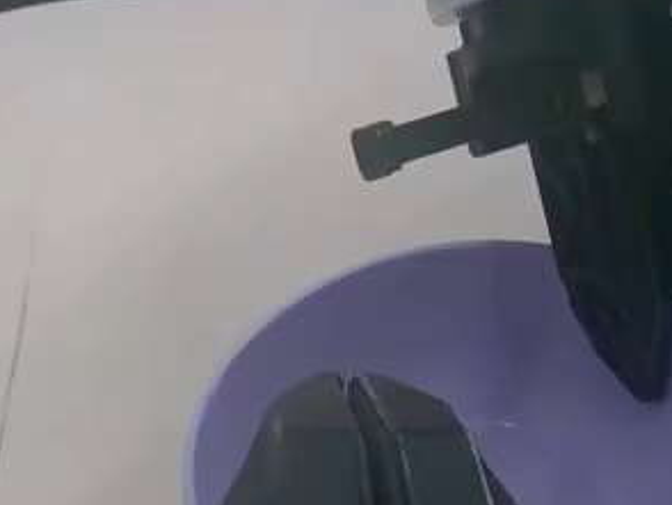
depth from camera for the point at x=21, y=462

Approximately 16.4in.

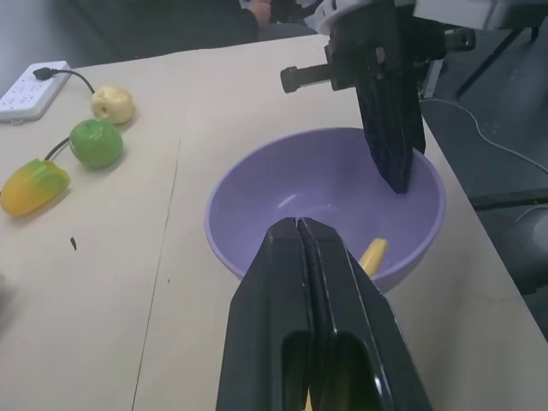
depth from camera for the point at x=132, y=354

Approximately 12.0in.

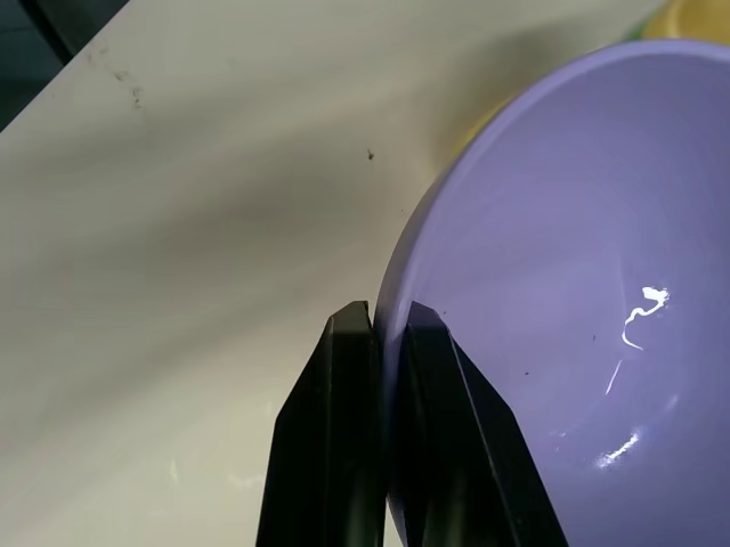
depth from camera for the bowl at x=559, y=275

Approximately 5.3in.

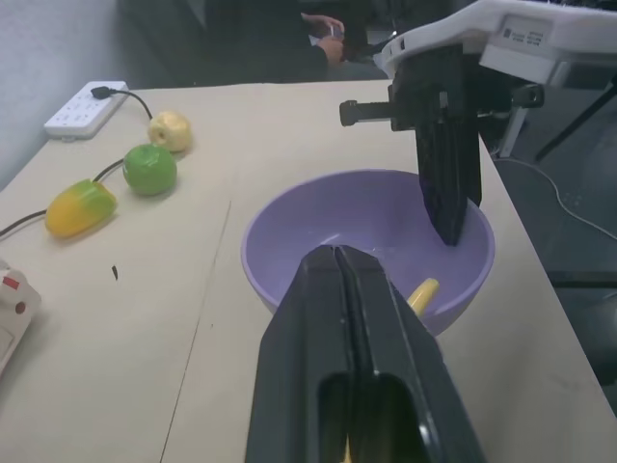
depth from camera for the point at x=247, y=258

Approximately 8.8in.

